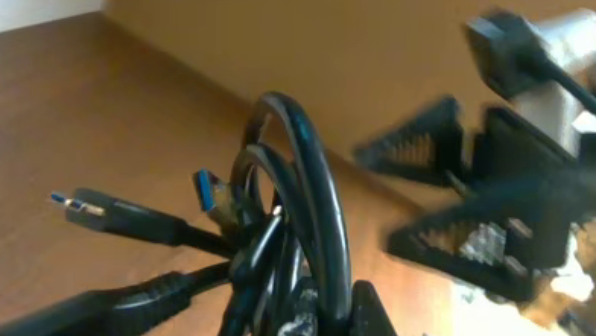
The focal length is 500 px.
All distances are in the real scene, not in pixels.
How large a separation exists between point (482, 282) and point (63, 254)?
1.419 ft

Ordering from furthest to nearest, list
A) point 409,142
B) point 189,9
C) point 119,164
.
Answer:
1. point 189,9
2. point 119,164
3. point 409,142

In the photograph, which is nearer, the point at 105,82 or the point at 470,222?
the point at 470,222

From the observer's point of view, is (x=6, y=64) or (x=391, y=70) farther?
(x=391, y=70)

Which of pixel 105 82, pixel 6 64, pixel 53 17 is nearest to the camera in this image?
pixel 6 64

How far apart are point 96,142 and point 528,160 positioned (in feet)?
1.909

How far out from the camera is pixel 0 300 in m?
0.463

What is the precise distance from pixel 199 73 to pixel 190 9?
12.1 cm

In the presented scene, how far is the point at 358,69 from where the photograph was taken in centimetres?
88.6

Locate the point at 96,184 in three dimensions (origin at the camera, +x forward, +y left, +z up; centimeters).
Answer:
(62.0, 24.0, -1.9)

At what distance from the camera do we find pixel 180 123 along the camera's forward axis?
0.804 metres

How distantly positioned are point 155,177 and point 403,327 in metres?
0.387

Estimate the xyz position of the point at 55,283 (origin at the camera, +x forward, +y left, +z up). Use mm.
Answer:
(498, 228, -108)

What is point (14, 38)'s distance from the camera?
0.774 meters

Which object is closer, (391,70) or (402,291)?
(402,291)

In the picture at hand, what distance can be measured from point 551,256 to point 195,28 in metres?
0.845

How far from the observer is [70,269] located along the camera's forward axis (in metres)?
0.517

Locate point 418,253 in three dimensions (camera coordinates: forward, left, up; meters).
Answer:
(0.240, -0.059, -0.041)

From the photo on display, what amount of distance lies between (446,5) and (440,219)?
0.667 metres

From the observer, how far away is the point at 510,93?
250 millimetres

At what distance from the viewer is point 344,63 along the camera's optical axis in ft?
2.919

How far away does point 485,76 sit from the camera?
0.877 ft

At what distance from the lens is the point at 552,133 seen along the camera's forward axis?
0.251 meters
